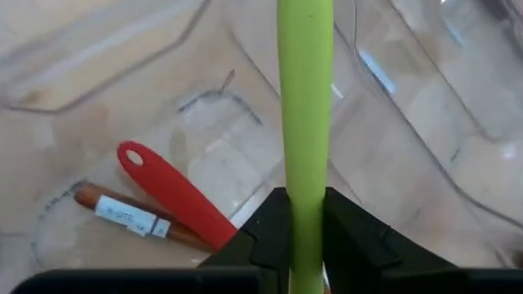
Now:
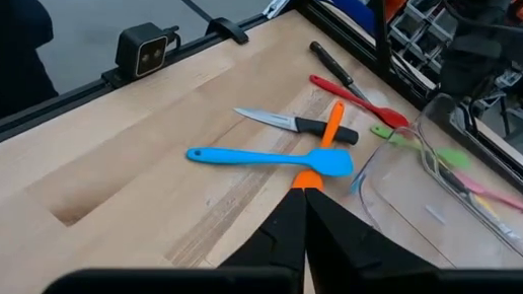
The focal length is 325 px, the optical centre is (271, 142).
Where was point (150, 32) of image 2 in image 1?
out of view
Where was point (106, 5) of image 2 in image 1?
out of view
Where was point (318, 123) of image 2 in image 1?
out of view
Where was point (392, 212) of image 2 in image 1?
[389, 6]
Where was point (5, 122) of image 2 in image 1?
out of view
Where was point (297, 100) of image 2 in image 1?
out of view
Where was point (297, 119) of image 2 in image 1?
out of view
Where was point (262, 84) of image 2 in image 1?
out of view
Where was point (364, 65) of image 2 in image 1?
out of view
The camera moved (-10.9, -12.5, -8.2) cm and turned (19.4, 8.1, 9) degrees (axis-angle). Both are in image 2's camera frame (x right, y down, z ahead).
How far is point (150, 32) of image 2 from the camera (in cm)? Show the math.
Match in image 1: out of view, so can't triangulate
Depth by eye ≈ 35.3 cm
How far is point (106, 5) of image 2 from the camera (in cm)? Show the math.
Match in image 1: out of view, so can't triangulate
Depth by eye ≈ 175.2 cm
